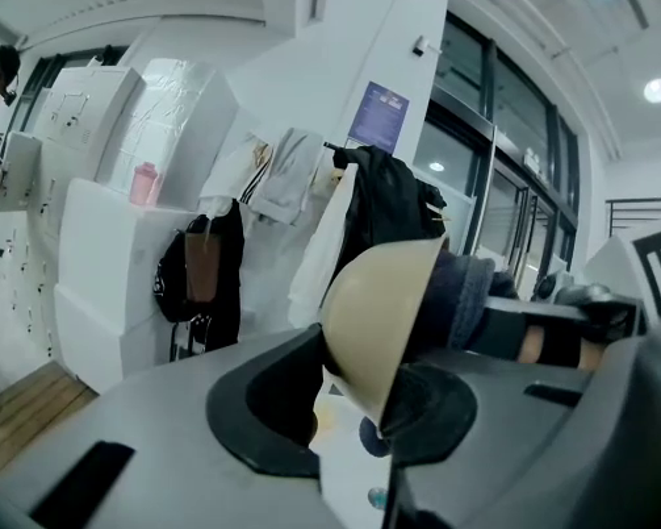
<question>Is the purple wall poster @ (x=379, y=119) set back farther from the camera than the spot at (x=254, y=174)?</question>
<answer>yes</answer>
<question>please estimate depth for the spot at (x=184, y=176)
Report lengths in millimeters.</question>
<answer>about 714 mm</answer>
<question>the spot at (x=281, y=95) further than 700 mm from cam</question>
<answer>yes</answer>
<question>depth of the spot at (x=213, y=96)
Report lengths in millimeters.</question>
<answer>about 610 mm</answer>
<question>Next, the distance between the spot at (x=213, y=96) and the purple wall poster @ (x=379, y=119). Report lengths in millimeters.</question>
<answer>about 913 mm</answer>
